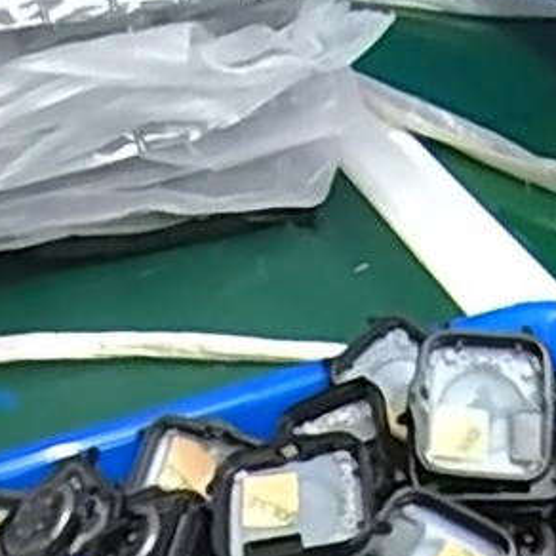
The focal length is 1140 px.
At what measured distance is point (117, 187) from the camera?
1.451 ft

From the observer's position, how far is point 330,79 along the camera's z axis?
44.8 cm

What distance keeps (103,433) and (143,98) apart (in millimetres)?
132

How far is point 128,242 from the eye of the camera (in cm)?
46.0

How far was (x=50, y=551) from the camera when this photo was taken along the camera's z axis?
0.306m

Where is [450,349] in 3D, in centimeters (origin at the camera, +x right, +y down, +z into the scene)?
(5.0, 2.1, 33.9)

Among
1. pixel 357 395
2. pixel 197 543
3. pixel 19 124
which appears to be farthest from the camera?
pixel 19 124

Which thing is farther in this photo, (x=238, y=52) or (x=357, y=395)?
(x=238, y=52)

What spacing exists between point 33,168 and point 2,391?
8.4cm

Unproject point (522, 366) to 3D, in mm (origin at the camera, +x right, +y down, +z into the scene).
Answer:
(69, 25, 335)

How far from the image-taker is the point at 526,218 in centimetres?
51.0

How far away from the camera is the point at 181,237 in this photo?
46.6 cm

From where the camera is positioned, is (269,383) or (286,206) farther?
(286,206)

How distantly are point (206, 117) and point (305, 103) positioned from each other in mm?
40

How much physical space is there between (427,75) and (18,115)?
26.7 centimetres

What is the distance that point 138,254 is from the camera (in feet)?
1.520

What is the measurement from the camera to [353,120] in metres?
0.469

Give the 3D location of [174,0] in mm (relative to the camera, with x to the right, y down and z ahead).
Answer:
(-37, -98, 402)

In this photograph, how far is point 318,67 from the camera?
0.442 m

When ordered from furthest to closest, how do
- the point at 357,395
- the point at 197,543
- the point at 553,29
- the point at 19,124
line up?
the point at 553,29, the point at 19,124, the point at 357,395, the point at 197,543

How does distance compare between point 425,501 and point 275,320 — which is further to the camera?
point 275,320

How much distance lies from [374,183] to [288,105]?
0.255 ft

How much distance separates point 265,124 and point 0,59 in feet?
0.345
